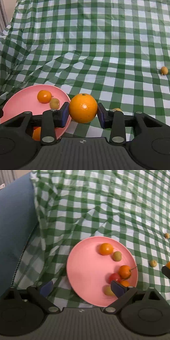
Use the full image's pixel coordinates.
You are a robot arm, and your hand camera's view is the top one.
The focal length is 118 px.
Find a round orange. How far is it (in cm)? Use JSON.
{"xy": [83, 108], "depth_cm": 12.3}
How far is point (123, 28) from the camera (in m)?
0.447
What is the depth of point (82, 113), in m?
0.121
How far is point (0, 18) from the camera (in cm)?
73.6
